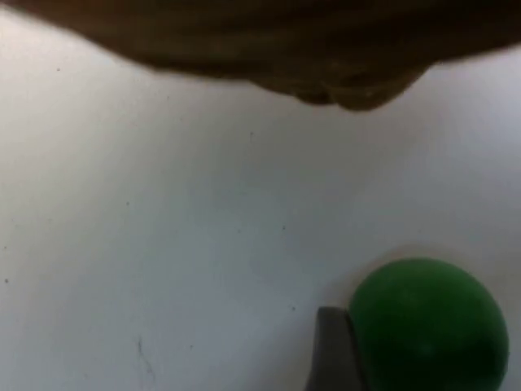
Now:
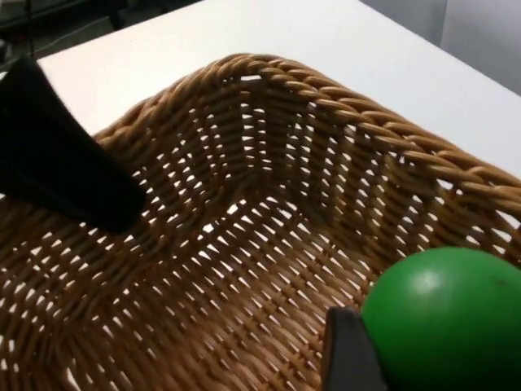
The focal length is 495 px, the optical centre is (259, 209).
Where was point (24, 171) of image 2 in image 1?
out of view
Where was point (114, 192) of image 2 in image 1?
out of view
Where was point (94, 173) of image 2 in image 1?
out of view
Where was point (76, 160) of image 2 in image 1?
out of view
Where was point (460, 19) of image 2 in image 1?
out of view
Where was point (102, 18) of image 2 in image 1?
out of view
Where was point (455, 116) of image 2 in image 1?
out of view
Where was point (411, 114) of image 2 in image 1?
out of view
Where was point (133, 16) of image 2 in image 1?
out of view
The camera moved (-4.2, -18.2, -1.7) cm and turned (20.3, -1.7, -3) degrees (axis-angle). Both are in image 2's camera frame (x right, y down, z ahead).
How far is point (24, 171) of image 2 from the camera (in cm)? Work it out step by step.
Same point in image 1: out of view, so can't triangulate
Depth ~ 19.0 cm
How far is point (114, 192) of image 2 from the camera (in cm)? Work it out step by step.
Same point in image 1: out of view, so can't triangulate
Depth ~ 21.6 cm
